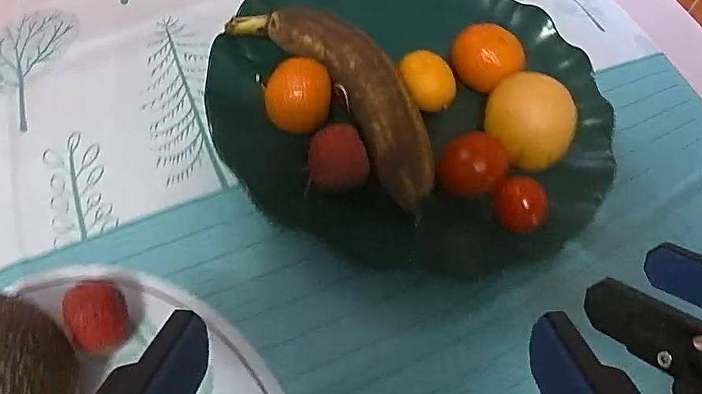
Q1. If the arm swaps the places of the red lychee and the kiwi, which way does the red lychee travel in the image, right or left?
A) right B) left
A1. B) left

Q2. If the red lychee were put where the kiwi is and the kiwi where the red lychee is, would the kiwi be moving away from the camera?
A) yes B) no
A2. A) yes

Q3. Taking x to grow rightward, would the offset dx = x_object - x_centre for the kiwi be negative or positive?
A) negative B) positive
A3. A) negative

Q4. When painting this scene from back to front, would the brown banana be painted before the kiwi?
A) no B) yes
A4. B) yes

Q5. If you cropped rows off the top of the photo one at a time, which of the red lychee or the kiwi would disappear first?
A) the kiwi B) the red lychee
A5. B) the red lychee

